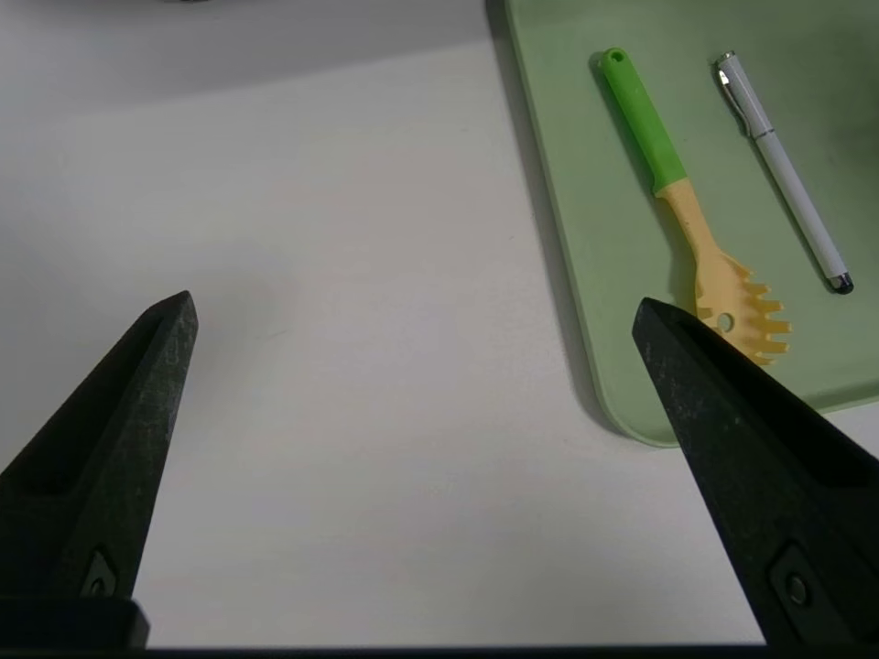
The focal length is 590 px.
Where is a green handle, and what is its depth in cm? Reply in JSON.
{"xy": [647, 128], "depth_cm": 29.4}
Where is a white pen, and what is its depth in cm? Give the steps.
Position in the image: (781, 173)
Edges: (721, 56), (844, 294)
Size in pixels = sqrt((844 - 721)**2 + (294 - 56)**2) = 268 px
Actual size ~ 13.8 cm
Depth = focal length * actual size / size in pixels = 590 * 13.8 / 268 = 30.4 cm
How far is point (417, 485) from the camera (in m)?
0.288
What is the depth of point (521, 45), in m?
0.301
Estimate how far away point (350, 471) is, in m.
0.287
